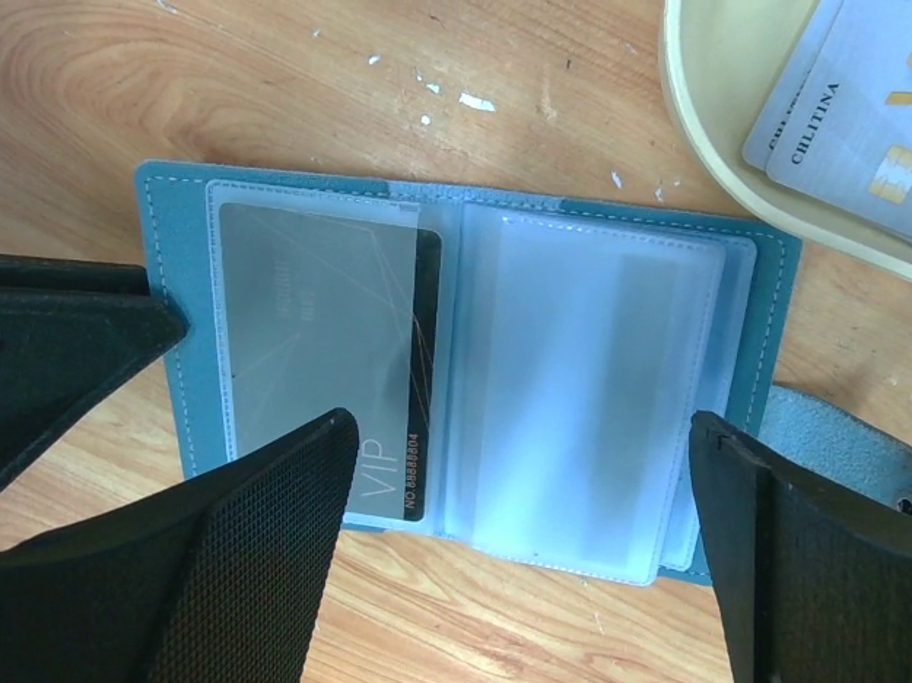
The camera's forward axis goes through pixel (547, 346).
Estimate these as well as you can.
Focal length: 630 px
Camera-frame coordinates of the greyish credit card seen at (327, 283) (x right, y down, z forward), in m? (-0.053, -0.015, 0.151)
